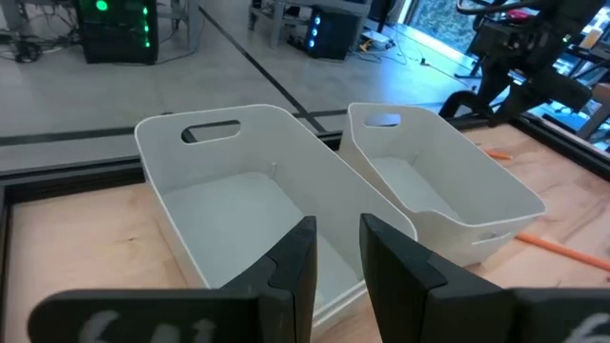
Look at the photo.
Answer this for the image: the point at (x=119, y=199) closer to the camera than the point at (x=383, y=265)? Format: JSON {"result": false}
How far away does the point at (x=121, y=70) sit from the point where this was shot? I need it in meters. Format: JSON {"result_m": 2.16}
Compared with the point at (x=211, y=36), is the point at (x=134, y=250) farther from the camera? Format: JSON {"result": false}
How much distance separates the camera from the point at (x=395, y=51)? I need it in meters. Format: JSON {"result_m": 4.05}
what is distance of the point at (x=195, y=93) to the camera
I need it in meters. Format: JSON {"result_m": 2.14}
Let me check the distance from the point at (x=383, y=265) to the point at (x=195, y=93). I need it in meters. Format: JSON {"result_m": 2.29}
